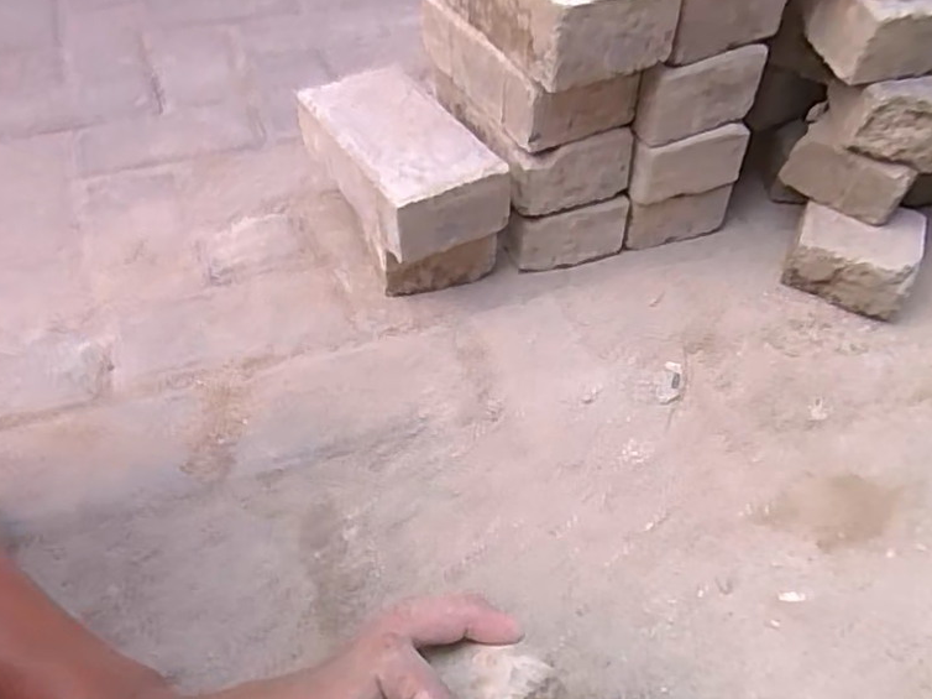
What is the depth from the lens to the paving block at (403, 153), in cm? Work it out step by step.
Opposite edges: (344, 78), (473, 242)
True size parallel to the image plane ≈ 18.5 cm
Size in pixels = √((473 − 344)² + (242 − 78)²) = 209 px
Focal length ≈ 760 px
Distance from the camera = focal length × true size ÷ size in pixels = 760 × 18.5 ÷ 209 = 67.3 cm
